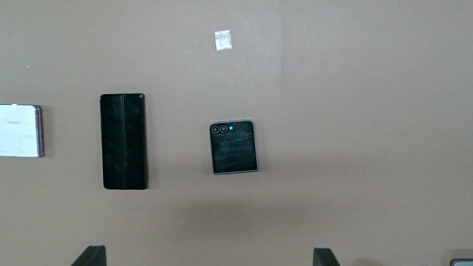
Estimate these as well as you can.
Was the camera aimed too far left to have the long slim black phone at (124, 147) centred?
a: no
b: yes
Answer: a
If the long slim black phone at (124, 147) were pushed sideways toward the image's middle, would it go left or right?
a: left
b: right
Answer: b
